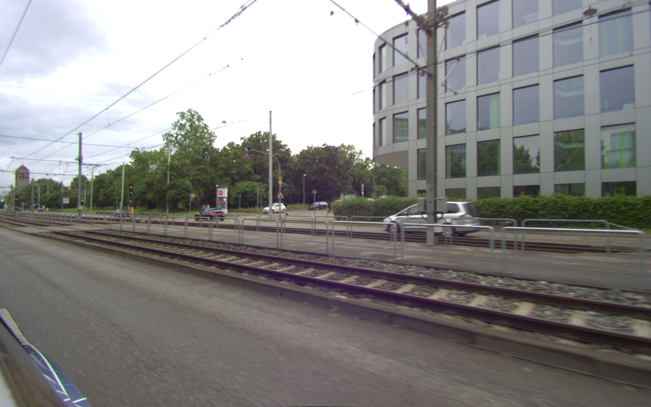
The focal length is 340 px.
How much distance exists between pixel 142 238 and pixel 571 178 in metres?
26.0

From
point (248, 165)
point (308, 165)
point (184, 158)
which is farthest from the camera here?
point (308, 165)

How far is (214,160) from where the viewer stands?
61.5 m

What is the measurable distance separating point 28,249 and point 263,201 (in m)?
46.2

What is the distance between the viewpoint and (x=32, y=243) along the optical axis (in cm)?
1429

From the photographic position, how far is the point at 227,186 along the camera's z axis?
58403mm

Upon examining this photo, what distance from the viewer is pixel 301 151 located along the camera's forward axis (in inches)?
2893

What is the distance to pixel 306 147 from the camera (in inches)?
2896

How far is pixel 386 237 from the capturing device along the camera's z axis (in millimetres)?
14243

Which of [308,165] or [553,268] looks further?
[308,165]

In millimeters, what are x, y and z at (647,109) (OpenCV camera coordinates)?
(19437, -5394, 20091)

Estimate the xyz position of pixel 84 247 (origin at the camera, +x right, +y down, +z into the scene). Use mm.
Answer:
(-8582, 1609, 12311)

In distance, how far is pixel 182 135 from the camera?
68649mm

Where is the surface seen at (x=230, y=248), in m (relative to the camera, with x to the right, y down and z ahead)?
(-2.86, 1.44, 10.80)

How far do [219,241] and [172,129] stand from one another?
205 feet

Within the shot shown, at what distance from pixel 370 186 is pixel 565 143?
54090 millimetres

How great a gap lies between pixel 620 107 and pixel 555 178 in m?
5.38

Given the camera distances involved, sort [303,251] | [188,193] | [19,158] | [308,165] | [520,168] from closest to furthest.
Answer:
[303,251]
[520,168]
[19,158]
[188,193]
[308,165]

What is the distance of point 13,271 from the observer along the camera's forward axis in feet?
25.3

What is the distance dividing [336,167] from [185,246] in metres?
58.5

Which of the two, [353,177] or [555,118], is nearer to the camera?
[555,118]

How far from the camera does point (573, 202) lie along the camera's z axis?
703 inches
